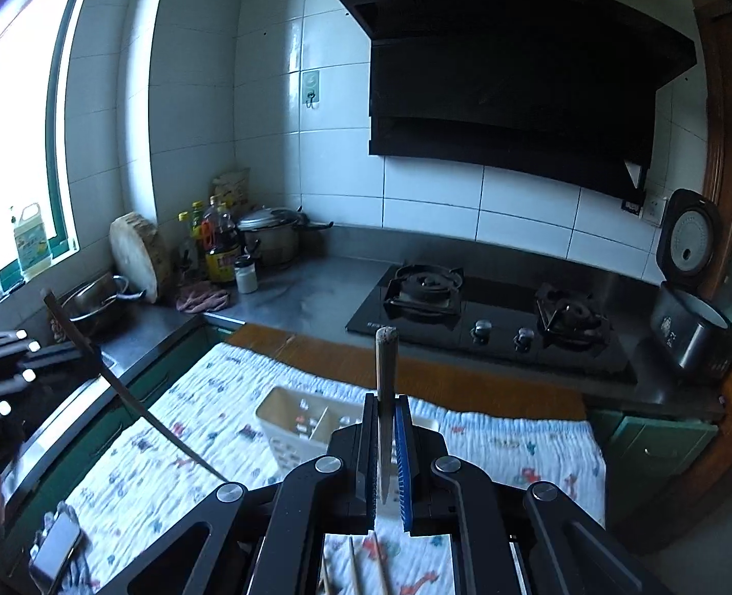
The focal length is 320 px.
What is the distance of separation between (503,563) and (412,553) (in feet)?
1.138

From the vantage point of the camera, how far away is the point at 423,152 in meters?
0.887

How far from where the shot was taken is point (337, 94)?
3.071ft

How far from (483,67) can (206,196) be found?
3.442 feet

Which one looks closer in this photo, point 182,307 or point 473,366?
point 473,366

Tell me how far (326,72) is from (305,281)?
754mm

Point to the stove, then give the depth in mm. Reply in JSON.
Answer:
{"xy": [485, 310], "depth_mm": 830}

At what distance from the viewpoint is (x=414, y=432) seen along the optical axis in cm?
9.8

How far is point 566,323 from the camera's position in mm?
713

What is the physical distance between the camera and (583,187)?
0.791 meters

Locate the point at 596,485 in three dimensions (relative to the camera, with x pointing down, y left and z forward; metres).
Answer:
(0.279, -0.352, 0.320)

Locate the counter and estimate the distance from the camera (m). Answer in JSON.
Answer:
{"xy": [306, 289], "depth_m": 0.940}

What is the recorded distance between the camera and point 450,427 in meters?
0.458

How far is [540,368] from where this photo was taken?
61.0 centimetres

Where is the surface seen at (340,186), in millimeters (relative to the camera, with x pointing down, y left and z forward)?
(-400, 94, 1092)

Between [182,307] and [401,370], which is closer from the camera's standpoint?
[401,370]

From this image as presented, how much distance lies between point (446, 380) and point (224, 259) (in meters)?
0.748

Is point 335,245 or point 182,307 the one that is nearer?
point 182,307

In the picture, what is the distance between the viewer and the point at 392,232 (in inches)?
42.35
